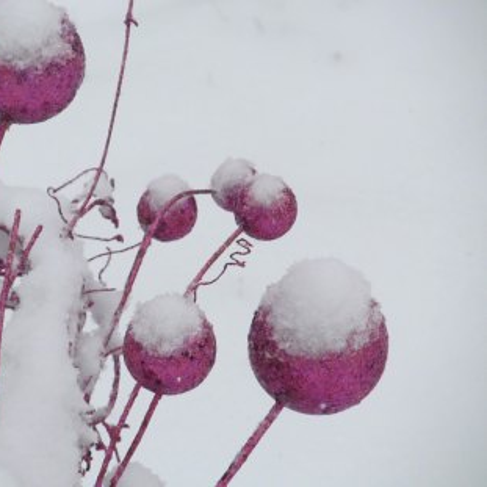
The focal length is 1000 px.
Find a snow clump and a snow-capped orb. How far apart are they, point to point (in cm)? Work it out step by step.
Snow clump: pixel (320, 309), depth ~ 36.0 cm
Snow-capped orb: pixel (318, 339), depth ~ 35.9 cm
Difference across the image ~ 1.1 cm
Depth difference = 36.0 - 35.9 = 0.1 cm
Distance = sqrt(difference across the image**2 + depth difference**2) = sqrt(1.1**2 + 0.1**2) = 1.1 cm
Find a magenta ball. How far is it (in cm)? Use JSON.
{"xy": [317, 371], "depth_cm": 35.8}
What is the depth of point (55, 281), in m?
0.524
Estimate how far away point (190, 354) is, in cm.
39.7
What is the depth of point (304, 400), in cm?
36.7
